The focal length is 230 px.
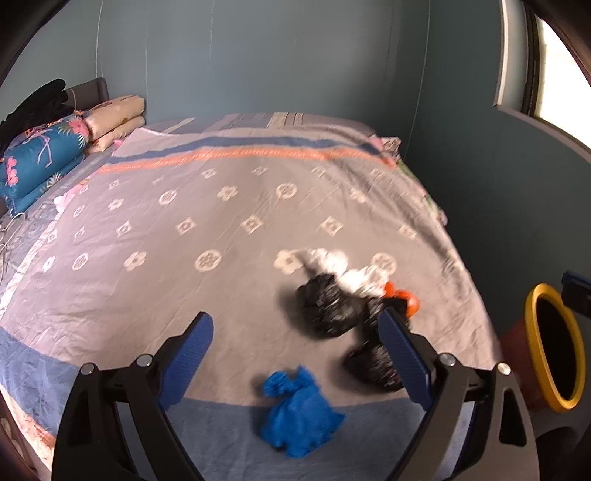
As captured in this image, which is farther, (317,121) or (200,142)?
(317,121)

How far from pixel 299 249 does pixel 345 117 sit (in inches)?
54.43

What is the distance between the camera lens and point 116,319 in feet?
0.826

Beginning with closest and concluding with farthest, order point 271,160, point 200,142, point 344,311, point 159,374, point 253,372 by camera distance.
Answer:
point 159,374
point 253,372
point 344,311
point 271,160
point 200,142

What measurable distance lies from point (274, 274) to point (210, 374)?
0.175 metres

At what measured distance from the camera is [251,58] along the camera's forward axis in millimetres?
1085

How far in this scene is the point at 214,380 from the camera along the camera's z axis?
0.216 metres

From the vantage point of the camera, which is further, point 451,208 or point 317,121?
point 317,121

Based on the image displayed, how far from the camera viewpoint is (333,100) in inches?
50.19

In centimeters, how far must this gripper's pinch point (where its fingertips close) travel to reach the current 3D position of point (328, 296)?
13.7

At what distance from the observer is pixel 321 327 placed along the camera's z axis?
0.822 ft

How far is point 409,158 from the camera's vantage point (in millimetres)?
1397

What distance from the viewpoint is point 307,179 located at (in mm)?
515

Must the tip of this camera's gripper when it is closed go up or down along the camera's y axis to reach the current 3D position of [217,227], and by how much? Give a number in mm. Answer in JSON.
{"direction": "up", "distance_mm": 80}

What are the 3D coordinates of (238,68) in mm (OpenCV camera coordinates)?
(-388, -1248, 1138)

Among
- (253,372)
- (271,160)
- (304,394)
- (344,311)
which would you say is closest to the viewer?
(304,394)

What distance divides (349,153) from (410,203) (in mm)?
263

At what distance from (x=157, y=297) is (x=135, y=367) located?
0.910 ft

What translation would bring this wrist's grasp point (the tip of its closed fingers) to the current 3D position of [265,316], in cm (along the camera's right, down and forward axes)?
(-3.9, 5.1, 15.8)

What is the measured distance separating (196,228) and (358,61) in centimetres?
147.8

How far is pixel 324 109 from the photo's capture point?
1.328 m

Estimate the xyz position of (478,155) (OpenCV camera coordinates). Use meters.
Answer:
(0.782, -0.408, 0.667)

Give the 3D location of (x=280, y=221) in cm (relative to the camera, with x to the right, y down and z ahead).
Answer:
(-2.8, -5.8, 42.7)

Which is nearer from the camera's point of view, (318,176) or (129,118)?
(318,176)

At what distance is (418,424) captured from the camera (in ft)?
0.567

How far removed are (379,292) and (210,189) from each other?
0.420 metres

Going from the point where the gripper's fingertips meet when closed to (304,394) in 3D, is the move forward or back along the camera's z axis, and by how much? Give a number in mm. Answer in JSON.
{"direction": "forward", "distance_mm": 53}
